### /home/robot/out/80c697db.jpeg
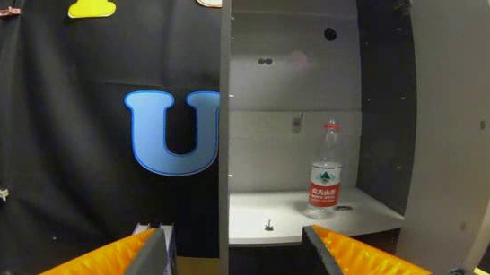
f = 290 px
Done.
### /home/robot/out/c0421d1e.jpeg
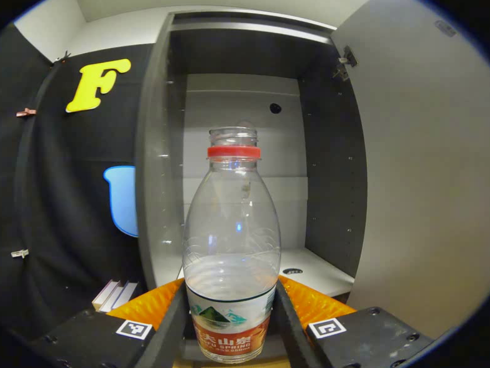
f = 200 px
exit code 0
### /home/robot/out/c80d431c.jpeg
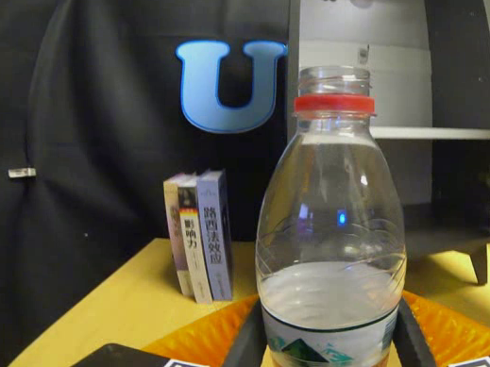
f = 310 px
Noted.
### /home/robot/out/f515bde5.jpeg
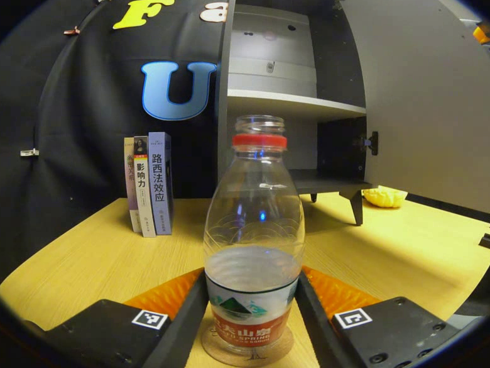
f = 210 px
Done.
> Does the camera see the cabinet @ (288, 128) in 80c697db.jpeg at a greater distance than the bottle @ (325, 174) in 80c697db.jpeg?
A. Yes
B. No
A
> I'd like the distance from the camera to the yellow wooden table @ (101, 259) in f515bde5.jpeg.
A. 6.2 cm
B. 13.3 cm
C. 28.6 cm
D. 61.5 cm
C
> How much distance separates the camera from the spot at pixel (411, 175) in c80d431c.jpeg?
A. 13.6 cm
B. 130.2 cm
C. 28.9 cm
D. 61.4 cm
D
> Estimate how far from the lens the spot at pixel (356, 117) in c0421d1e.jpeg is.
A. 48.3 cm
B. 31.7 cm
B
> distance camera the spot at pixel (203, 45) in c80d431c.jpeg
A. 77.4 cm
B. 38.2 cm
A
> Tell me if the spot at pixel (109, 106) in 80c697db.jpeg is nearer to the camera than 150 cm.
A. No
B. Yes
B
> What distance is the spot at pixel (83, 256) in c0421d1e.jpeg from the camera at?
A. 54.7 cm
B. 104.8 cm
A
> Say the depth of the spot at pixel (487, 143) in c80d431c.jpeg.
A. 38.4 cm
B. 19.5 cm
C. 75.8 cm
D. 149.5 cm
A
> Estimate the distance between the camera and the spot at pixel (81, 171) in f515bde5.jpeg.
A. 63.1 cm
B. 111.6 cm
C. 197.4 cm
A
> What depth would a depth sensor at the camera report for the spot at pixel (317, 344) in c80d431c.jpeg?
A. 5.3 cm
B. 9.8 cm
B
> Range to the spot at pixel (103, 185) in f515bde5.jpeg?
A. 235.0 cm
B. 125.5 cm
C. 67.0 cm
C
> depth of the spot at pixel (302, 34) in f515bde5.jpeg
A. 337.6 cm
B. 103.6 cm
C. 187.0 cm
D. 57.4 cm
D
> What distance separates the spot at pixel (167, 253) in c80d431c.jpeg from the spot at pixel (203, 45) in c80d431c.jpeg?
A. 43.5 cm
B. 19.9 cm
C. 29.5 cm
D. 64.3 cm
D
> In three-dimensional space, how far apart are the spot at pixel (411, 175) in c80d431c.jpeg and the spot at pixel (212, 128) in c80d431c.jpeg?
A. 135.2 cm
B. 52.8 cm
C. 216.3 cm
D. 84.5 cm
B
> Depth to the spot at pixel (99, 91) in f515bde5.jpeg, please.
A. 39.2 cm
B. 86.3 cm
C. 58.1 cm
C
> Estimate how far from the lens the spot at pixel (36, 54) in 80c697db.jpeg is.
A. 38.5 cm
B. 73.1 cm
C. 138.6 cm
B
